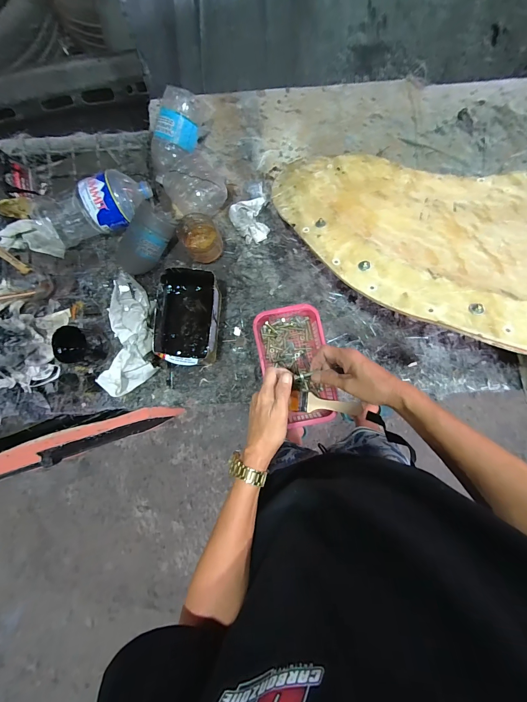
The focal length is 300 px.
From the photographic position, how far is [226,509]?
1.275 feet

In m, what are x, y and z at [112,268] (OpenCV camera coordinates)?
(-0.356, -0.195, 0.696)

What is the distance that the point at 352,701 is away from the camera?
193mm

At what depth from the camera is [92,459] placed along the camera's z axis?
1.437 m

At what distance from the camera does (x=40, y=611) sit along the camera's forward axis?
137.4cm

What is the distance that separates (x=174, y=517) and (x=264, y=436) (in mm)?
1251

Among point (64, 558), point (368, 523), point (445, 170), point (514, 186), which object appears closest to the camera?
point (368, 523)

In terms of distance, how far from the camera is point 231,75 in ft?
3.361

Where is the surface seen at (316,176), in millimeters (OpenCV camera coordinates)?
(103, -341, 578)

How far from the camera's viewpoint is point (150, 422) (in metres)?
1.282

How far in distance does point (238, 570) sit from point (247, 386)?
328 mm

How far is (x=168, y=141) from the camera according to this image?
0.580m

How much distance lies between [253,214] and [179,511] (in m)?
1.336

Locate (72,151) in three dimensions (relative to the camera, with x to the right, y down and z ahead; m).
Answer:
(-0.452, -0.472, 0.700)

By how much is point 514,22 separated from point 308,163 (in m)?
1.202

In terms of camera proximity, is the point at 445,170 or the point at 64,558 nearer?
the point at 445,170

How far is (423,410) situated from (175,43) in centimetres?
126.7

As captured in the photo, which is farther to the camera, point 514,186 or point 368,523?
point 514,186

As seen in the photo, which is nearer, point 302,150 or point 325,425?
point 302,150

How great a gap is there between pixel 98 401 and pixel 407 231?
0.693 m

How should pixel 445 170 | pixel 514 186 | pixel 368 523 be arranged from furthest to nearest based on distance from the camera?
pixel 445 170 → pixel 514 186 → pixel 368 523

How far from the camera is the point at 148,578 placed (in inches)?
53.78

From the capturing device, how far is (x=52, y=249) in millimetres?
668
